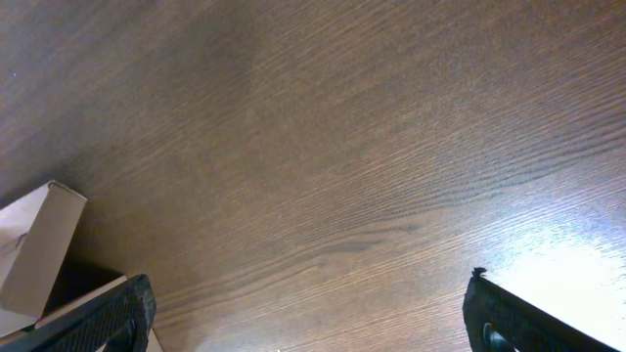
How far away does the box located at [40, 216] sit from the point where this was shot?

About 30.8cm.

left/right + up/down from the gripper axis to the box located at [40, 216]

26.5cm to the left, then 9.4cm down.

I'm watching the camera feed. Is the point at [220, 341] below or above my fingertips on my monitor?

Below.

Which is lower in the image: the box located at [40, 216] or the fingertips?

The fingertips.

